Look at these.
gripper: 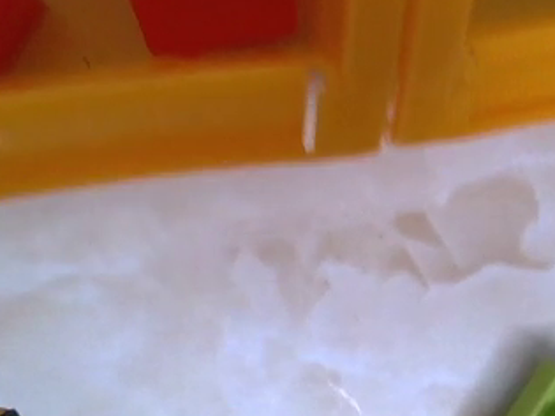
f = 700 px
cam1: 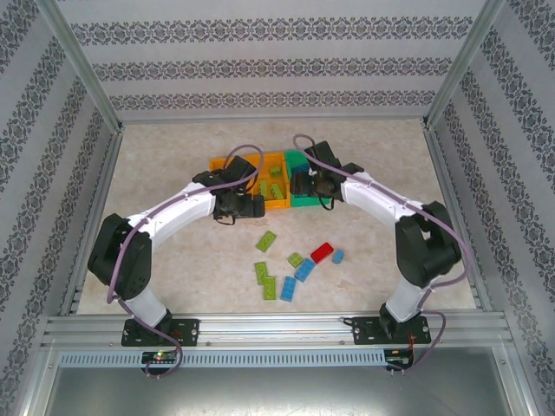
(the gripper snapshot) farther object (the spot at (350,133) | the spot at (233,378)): The spot at (233,378)
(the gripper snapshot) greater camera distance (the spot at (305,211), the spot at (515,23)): The spot at (305,211)
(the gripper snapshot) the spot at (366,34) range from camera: 0.11 m
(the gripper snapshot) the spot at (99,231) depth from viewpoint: 0.18 m
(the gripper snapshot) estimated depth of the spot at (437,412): 0.19 m
